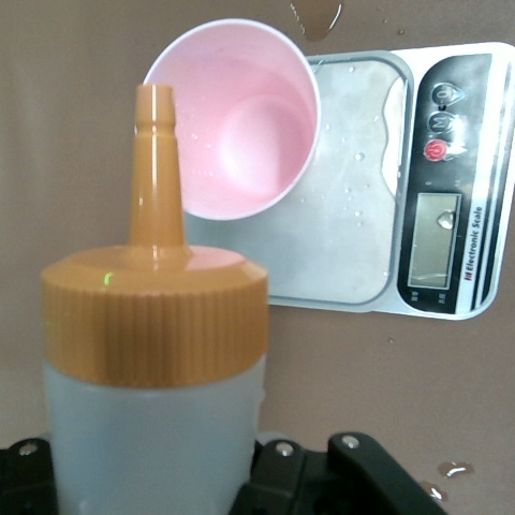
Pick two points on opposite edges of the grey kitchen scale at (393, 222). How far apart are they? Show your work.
Actual span ~ 14.1 cm
Edges: (343, 310), (366, 52)
Apparent span = sqrt((366 - 343)**2 + (310 - 52)**2) = 259 px
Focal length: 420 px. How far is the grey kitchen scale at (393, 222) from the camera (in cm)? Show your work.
Depth = focal length * actual span / apparent span = 420 * 14.1 / 259 = 22.9 cm
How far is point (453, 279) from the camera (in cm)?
23.4
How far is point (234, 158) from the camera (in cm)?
24.1
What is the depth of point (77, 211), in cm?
33.5
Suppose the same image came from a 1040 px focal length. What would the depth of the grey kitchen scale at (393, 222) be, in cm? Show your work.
Depth = focal length * actual span / apparent span = 1040 * 14.1 / 259 = 56.6 cm
